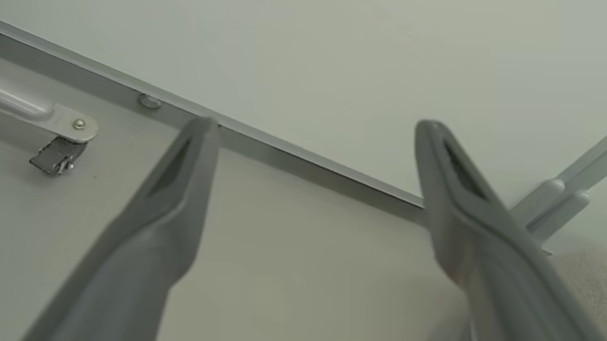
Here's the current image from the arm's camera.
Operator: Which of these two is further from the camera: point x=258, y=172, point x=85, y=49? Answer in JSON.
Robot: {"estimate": "point x=258, y=172"}
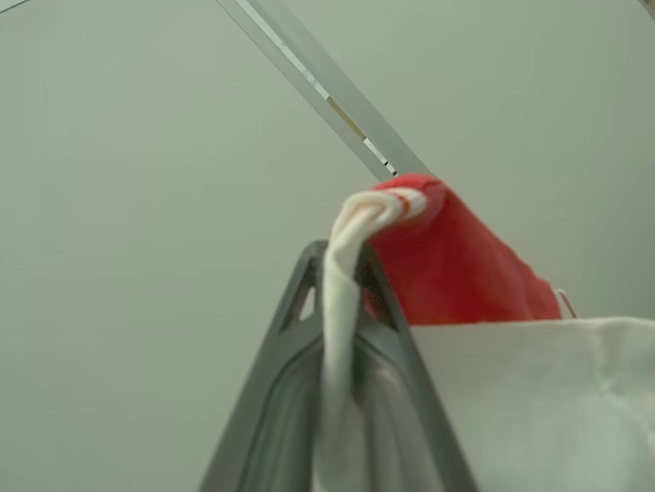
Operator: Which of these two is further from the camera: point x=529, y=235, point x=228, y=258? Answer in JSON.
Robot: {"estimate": "point x=529, y=235"}
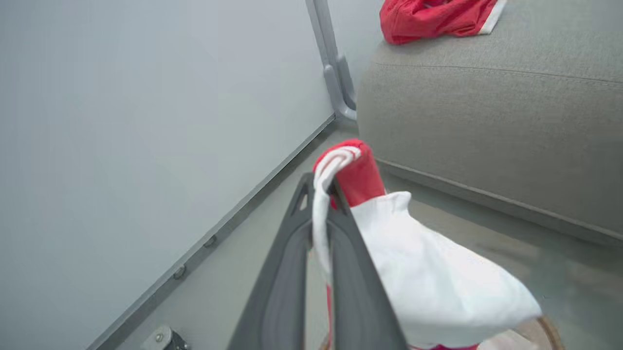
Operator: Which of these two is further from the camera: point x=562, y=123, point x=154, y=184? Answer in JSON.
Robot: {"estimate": "point x=154, y=184"}
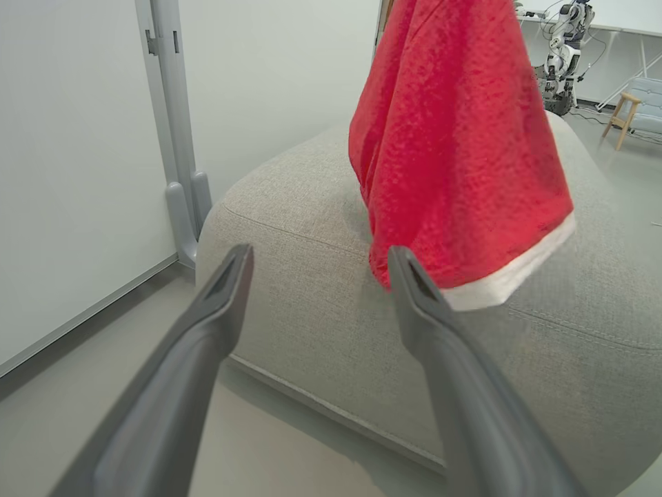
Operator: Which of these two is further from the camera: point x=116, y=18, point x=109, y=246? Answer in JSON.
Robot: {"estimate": "point x=109, y=246"}
